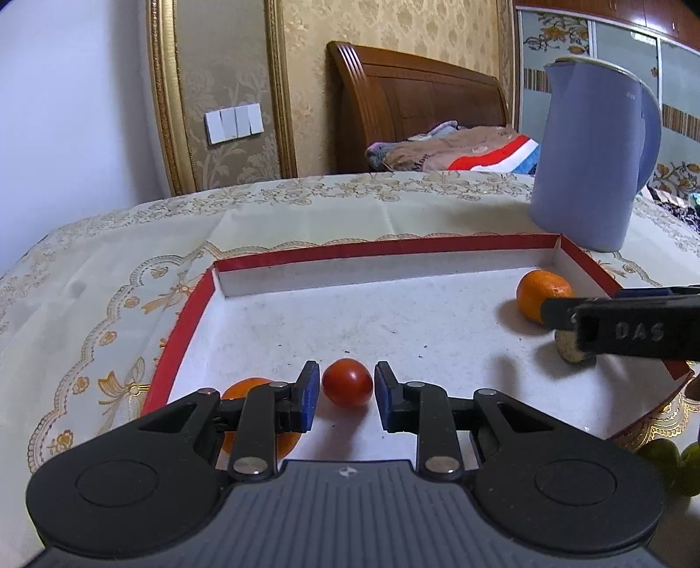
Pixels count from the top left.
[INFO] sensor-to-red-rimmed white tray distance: 9.4 inches
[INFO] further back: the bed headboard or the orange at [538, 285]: the bed headboard
